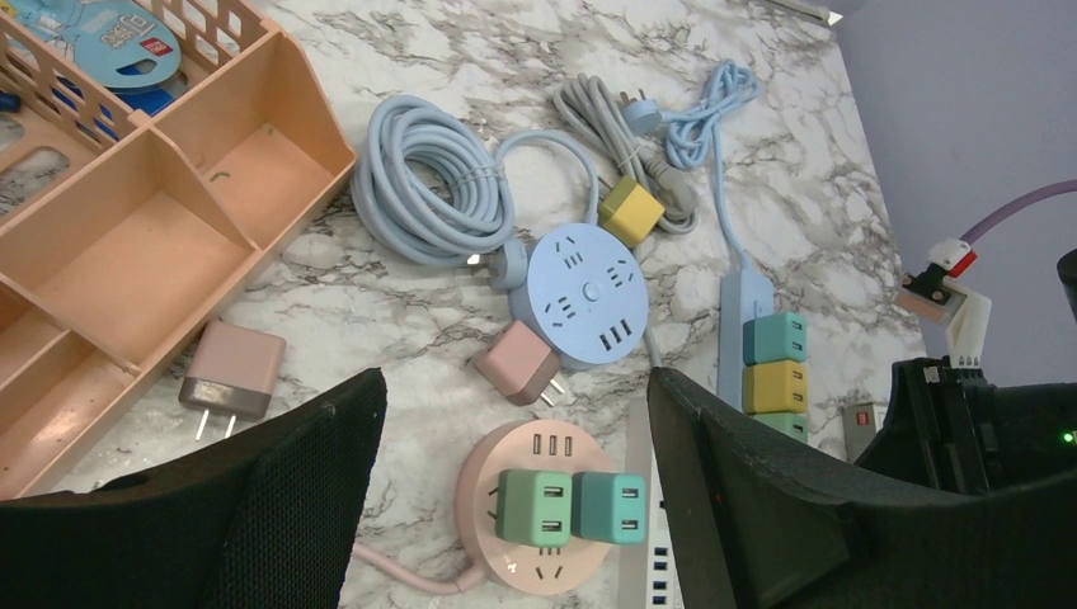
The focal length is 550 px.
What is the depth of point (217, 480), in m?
0.074
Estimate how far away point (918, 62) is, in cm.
72.8
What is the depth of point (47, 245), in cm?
23.1
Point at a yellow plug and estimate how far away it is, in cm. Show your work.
Position in the image: (630, 209)
Endpoints: (613, 233), (646, 191)
Span in the image = sqrt((646 - 613)^2 + (233 - 191)^2) = 53 px
Physical span: about 4.4 cm
Distance from the camera = focal length * physical span / span in the image = 550 * 4.4 / 53 = 45.7 cm
